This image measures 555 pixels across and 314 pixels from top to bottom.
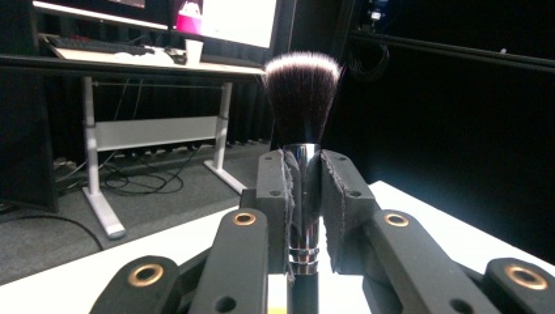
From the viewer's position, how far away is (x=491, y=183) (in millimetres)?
1045

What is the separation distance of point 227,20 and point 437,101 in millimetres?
1053

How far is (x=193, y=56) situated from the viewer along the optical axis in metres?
1.247

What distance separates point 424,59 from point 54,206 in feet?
5.686

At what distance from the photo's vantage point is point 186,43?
1238mm

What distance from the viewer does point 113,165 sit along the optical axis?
1838 mm

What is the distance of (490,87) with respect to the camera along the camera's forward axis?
1.030 metres

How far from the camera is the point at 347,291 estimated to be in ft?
1.078

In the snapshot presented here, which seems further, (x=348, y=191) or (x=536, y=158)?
(x=536, y=158)

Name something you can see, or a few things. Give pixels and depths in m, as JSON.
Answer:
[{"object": "brush", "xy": [301, 162], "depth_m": 0.099}]

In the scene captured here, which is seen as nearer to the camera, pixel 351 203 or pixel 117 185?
pixel 351 203

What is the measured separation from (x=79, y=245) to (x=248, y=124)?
1.492 m

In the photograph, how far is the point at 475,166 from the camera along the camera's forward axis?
3.544 ft

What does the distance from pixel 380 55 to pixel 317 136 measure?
145.0 centimetres

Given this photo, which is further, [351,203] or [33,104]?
[33,104]

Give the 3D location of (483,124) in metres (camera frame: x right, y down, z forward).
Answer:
(0.769, -0.121, 1.052)

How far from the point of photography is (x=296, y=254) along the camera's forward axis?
0.097m

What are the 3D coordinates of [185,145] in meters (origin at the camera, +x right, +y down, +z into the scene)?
(-0.711, -0.088, 2.187)
